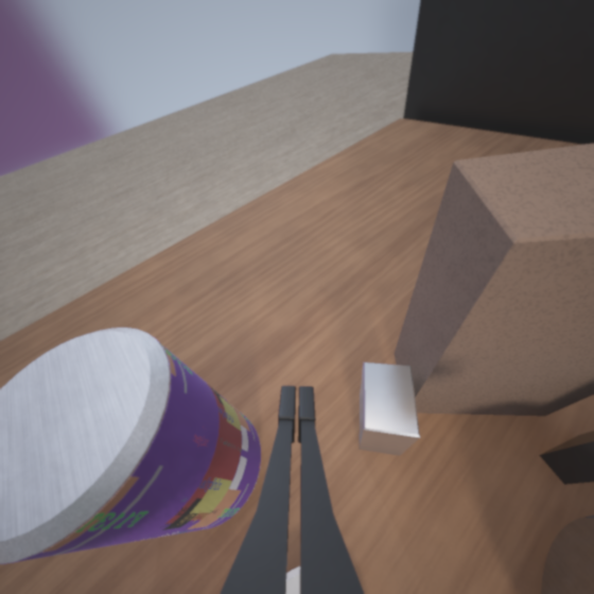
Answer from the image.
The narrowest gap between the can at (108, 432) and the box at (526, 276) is 100mm.
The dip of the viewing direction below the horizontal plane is 50 degrees.
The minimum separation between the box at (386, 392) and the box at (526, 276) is 5mm.
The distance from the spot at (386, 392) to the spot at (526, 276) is 82mm.
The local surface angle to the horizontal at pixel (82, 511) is 45 degrees.
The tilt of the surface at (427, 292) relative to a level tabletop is 90 degrees.
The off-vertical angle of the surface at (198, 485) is 0 degrees.
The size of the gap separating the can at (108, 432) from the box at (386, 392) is 64mm.
